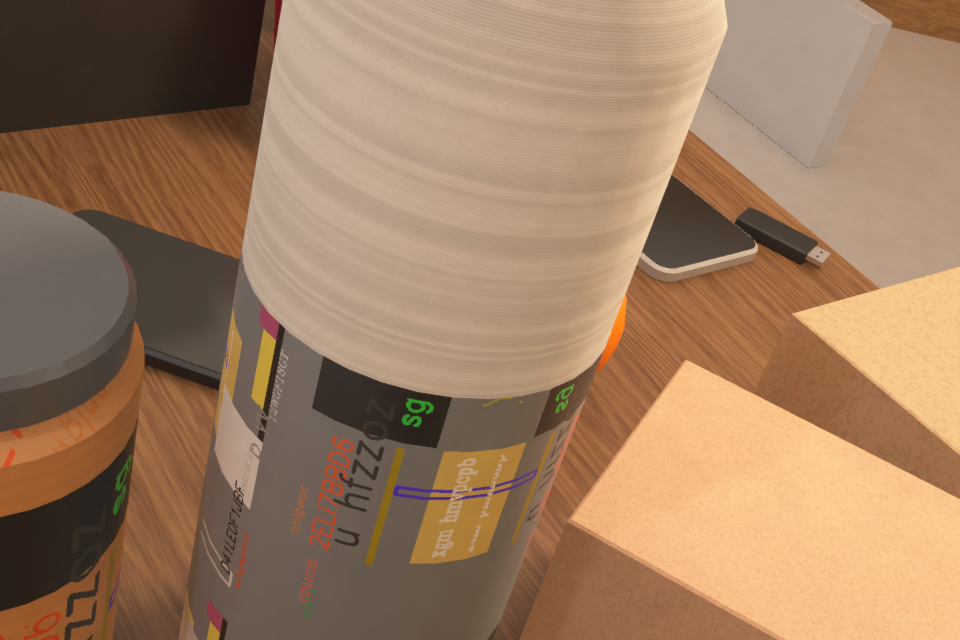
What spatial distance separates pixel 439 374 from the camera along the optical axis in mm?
260

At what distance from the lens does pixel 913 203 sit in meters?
2.732

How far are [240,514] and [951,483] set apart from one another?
285mm

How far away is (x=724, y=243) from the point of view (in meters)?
0.649

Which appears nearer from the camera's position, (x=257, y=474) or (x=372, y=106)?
(x=372, y=106)

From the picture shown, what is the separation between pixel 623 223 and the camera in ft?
0.831

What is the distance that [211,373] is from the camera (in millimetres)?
476

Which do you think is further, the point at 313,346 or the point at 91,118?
the point at 91,118

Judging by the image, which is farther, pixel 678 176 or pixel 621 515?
pixel 678 176

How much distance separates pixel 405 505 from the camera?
0.282 m

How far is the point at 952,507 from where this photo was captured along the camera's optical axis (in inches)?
15.11

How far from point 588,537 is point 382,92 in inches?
6.07

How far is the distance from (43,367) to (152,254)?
0.268 m

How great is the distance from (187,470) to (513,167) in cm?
25.1

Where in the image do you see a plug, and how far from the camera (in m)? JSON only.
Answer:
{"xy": [781, 238], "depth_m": 0.668}

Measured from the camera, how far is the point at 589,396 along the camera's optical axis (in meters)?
0.534

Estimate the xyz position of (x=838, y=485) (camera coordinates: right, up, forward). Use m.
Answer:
(0.107, -0.049, 0.379)

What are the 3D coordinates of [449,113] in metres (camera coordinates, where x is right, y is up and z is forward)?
(-0.005, 0.037, 0.226)
